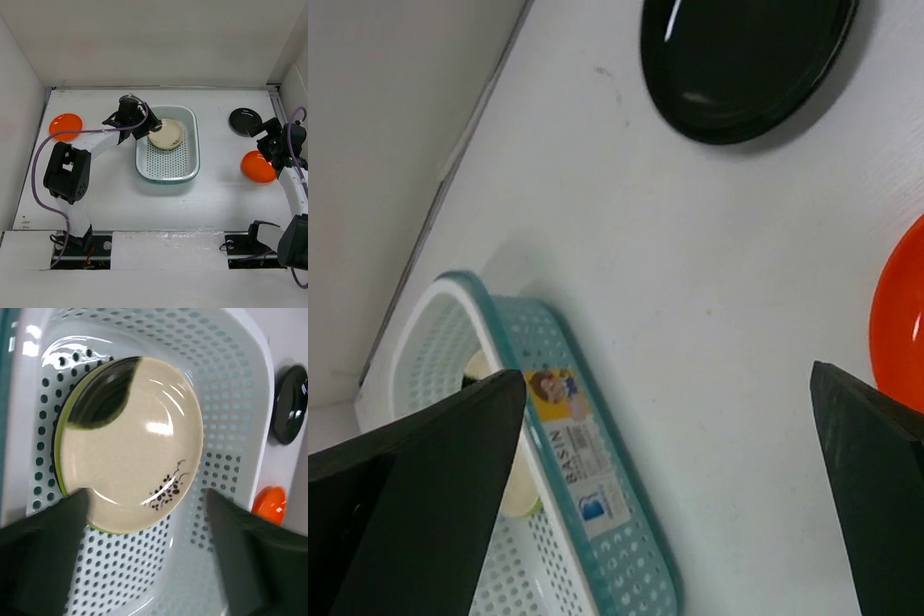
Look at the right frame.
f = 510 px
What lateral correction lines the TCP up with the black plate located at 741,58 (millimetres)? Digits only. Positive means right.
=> 38
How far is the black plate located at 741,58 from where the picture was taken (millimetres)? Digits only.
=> 288
